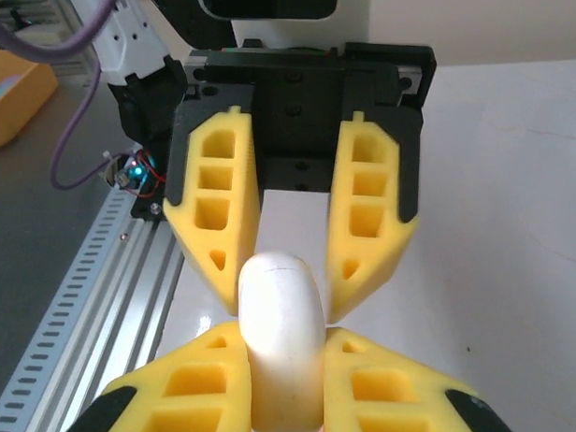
distant one of the spot at [70, 345], the white disc @ [281, 337]:
The spot at [70, 345]
depth at the spot at [476, 132]:
50.3 centimetres
the spot at [505, 319] camera depth:
33.1 centimetres
the spot at [210, 104] camera distance:
13.0 centimetres
farther one between the spot at [160, 19] and the spot at [504, 292]:
The spot at [160, 19]
